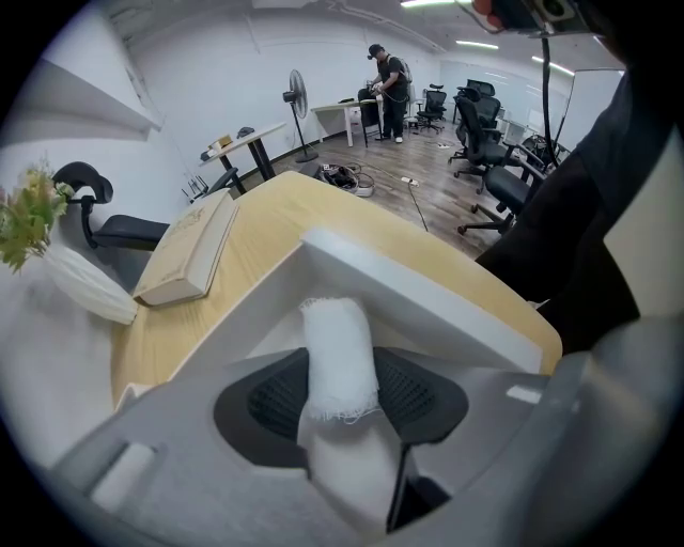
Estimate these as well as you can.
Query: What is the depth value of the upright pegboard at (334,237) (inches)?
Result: No upright pegboard in view
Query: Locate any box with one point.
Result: (420,297)
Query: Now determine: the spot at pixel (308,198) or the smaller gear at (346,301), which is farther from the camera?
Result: Not found
